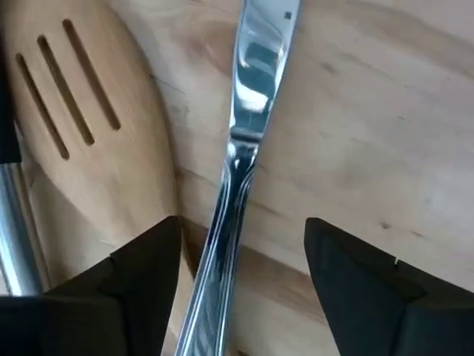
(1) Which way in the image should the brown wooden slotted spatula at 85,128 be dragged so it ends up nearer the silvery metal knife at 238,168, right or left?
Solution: Right
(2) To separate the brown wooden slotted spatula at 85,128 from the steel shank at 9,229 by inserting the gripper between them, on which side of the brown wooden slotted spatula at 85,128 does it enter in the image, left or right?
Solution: Left
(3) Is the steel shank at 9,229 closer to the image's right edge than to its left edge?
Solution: No
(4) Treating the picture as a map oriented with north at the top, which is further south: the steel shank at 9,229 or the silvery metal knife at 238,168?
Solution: The steel shank
